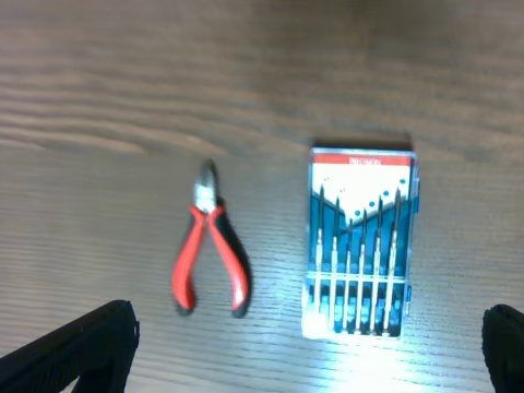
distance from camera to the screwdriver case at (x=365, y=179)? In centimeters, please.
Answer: The z-distance from the camera to the screwdriver case at (x=365, y=179) is 23.7 cm.
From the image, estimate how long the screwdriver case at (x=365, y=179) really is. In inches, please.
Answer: End to end, the screwdriver case at (x=365, y=179) spans about 5.1 in.
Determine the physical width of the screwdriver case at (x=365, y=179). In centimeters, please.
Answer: Side to side, the width of the screwdriver case at (x=365, y=179) is about 6.9 cm.
